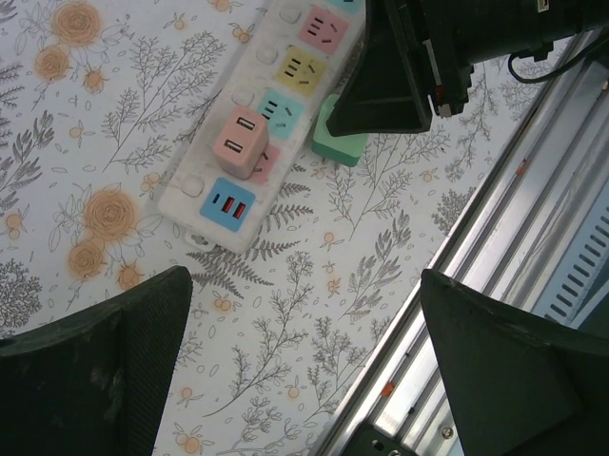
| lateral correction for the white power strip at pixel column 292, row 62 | Left by 0.4 in |
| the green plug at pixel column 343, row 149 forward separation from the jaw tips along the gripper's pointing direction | 6.3 in |
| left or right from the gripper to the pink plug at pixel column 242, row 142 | Left |
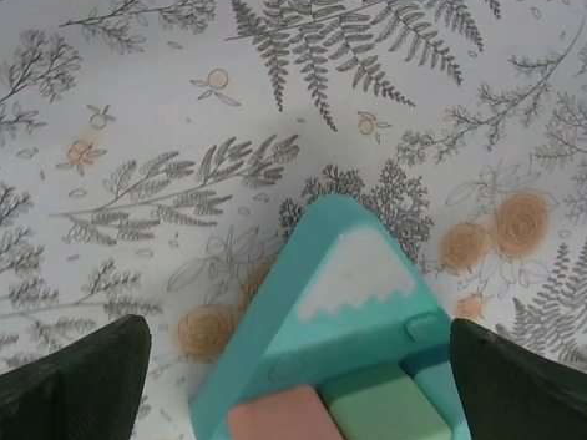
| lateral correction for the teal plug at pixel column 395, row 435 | Right by 1.5 in |
